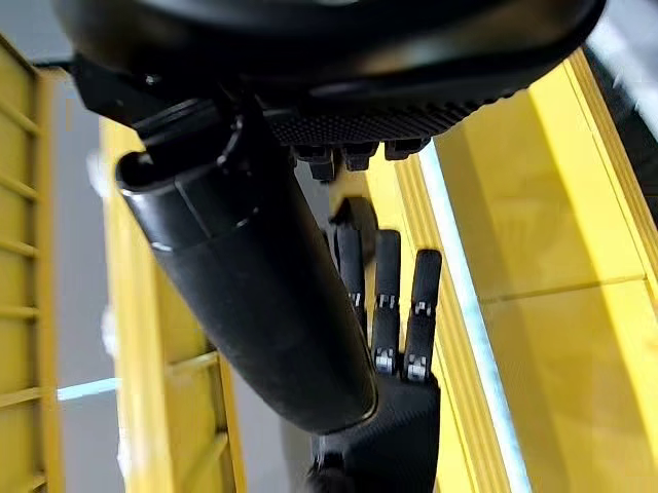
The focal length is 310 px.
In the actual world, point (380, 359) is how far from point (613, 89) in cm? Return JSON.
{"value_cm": 86.3}
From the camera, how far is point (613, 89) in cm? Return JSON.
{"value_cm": 66.0}
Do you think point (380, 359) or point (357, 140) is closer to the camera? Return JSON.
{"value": "point (357, 140)"}
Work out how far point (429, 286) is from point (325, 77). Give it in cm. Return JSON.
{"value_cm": 18.3}
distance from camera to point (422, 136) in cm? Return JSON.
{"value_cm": 7.4}
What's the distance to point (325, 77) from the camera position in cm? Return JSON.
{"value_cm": 5.0}
